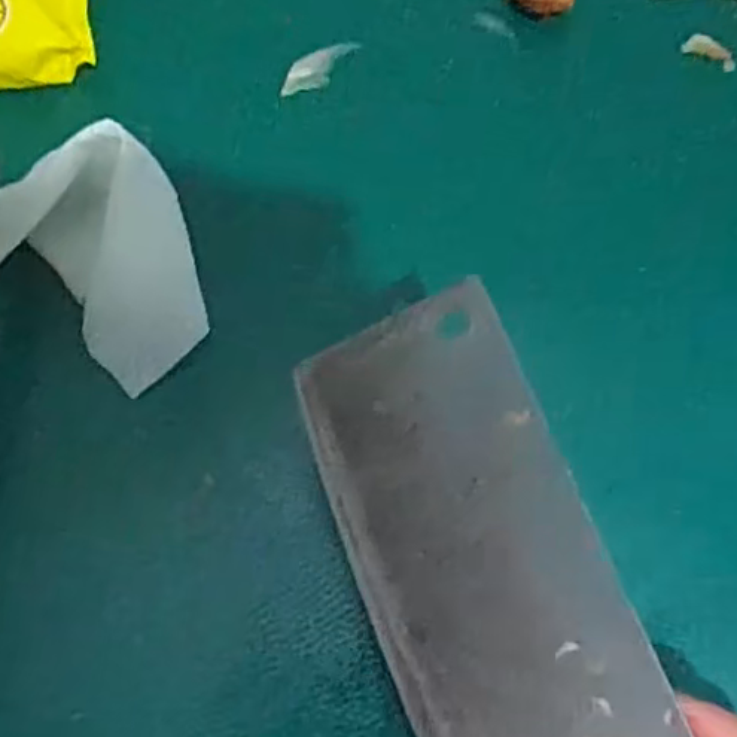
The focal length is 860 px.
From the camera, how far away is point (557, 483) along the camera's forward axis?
28.1 centimetres

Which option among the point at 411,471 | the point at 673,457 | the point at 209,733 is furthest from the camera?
the point at 673,457

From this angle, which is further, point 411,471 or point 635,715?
point 411,471

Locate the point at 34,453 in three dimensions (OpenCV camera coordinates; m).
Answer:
(-0.137, 0.035, 0.354)

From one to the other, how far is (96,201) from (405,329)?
0.474 ft

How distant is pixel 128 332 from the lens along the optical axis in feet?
1.16

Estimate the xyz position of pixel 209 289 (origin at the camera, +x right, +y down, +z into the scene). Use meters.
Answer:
(-0.068, -0.034, 0.365)

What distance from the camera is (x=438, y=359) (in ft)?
0.97

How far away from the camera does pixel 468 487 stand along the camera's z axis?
0.29m

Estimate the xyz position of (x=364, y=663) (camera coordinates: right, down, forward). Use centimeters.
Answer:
(-0.2, 11.0, 32.6)

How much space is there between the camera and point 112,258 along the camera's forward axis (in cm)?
34.9

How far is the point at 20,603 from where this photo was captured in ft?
1.12

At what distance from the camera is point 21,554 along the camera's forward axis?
34.6 cm

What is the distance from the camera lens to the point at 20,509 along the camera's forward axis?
349 mm

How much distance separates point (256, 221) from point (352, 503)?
14.8 cm

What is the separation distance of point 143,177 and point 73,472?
0.408ft

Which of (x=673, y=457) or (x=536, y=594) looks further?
(x=673, y=457)

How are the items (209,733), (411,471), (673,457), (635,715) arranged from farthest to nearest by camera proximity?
1. (673,457)
2. (209,733)
3. (411,471)
4. (635,715)

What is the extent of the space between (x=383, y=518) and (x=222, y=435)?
0.09 meters

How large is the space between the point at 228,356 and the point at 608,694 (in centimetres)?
19.0

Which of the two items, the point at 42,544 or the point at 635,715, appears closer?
the point at 635,715

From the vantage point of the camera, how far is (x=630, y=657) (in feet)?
0.89

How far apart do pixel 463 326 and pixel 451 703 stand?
12.5 cm
